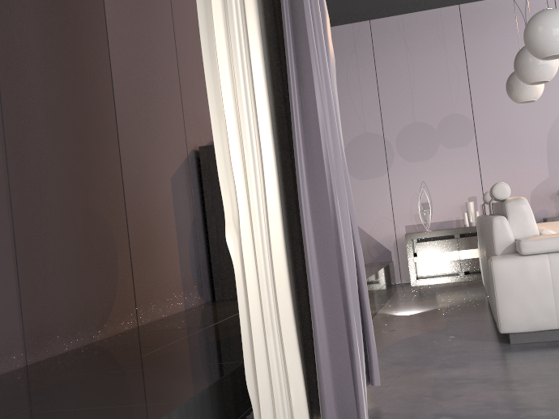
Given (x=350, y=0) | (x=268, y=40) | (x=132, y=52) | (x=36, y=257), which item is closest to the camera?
(x=268, y=40)

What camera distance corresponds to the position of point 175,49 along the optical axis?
4893 millimetres

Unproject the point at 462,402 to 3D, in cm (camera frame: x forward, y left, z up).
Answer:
(266, -69, -72)

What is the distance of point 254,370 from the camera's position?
1.95 meters

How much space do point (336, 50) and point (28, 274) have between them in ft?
19.1

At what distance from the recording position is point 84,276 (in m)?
3.42

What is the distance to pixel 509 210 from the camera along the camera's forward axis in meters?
3.90

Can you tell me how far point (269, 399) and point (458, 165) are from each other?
6.22 meters

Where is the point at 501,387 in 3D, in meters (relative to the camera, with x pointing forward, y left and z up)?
(2.80, -0.88, -0.70)

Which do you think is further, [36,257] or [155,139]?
[155,139]

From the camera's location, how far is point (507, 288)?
11.9ft

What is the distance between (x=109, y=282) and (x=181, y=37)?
2115 mm

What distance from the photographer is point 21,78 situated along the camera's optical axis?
10.2 feet

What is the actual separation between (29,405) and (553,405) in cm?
171

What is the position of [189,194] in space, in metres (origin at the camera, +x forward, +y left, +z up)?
(4.84, 0.60, 0.10)

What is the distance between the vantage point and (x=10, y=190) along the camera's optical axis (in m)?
2.94

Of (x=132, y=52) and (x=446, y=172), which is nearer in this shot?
(x=132, y=52)

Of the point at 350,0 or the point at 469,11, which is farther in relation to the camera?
the point at 469,11

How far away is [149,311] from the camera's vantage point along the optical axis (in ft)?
13.2

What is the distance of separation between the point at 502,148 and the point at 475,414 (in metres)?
5.67

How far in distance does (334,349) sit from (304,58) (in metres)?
0.96

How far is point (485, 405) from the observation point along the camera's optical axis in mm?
2578

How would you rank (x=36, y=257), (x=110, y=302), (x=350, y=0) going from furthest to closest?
(x=350, y=0)
(x=110, y=302)
(x=36, y=257)
